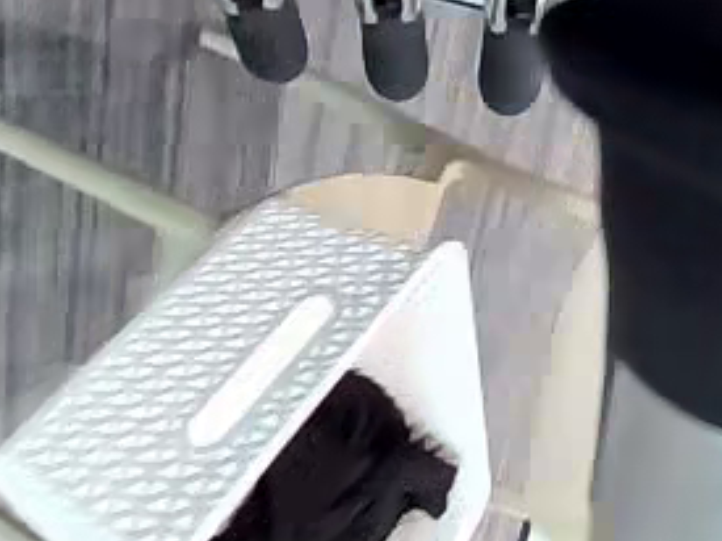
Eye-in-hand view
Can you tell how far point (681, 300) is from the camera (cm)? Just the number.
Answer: 7.5
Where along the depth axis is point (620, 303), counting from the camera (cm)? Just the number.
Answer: 8.4
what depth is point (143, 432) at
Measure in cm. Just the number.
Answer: 45.0
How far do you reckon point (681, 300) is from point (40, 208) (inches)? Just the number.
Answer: 35.7
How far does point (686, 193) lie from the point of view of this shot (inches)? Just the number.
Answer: 2.7
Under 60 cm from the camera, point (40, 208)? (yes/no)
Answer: No.
